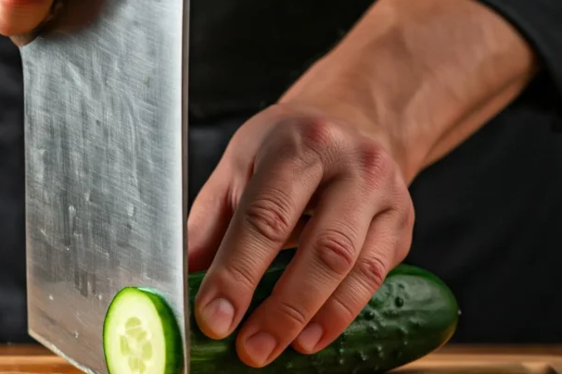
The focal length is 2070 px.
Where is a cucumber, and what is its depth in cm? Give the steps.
Location: (223, 371)
Opposite edges: (107, 356), (457, 317)
Apparent size = √((457 − 107)² + (356 − 317)²) = 352 px
Physical size ≈ 14.1 cm
Distance = focal length × physical size / apparent size = 2070 × 14.1 / 352 = 82.9 cm
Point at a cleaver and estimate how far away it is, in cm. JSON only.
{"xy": [107, 139], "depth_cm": 81.4}
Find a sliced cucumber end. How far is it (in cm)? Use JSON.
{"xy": [142, 344], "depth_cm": 79.0}
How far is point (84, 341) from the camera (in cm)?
84.5
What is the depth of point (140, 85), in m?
0.786
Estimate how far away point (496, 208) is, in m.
1.108
